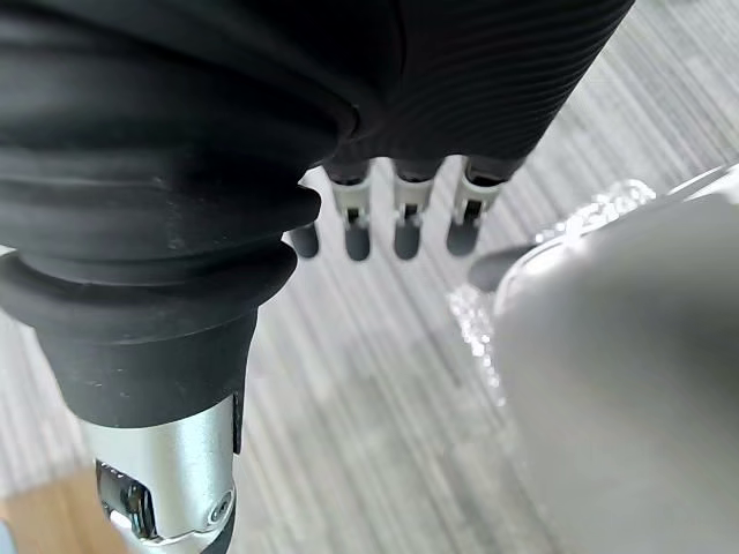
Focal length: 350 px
### Find the distance between the spot at pixel (584, 90) and the camera.
In this image, the depth of the spot at pixel (584, 90) is roughly 52.3 cm.

### The spot at pixel (497, 483) is how far from the camera?
Looking through the camera, the spot at pixel (497, 483) is about 55.6 cm away.

### Estimate the distance from the camera to the spot at pixel (336, 251).
The depth of the spot at pixel (336, 251) is 64.1 cm.

### Compute the depth of the spot at pixel (530, 96) in camera coordinates.
The camera depth at the spot at pixel (530, 96) is 6.7 cm.

### Is it the case that the spot at pixel (56, 49) is closer to the camera than the spot at pixel (364, 284)? Answer yes or no.
yes

### Please determine how far apart the spot at pixel (336, 251) and the spot at pixel (584, 90) are.
Between the spot at pixel (336, 251) and the spot at pixel (584, 90), the distance is 45.9 cm.

### Along the viewing direction, how far away is the spot at pixel (574, 201)?
Seen from the camera, the spot at pixel (574, 201) lies at a depth of 52.7 cm.

### How much is the distance from the spot at pixel (364, 284) to the spot at pixel (574, 201)?
The vector from the spot at pixel (364, 284) to the spot at pixel (574, 201) has a length of 35.2 cm.

